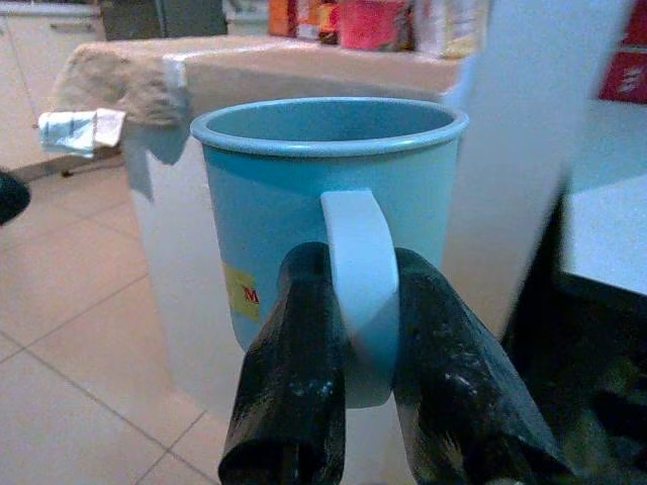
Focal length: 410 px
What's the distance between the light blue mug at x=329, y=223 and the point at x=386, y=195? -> about 2.4 cm
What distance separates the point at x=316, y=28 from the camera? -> about 86.6 cm
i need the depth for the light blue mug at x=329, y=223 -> about 8.2 cm
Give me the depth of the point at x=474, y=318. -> about 7.0 cm
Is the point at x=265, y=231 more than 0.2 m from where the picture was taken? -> no
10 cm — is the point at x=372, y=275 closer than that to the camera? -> yes
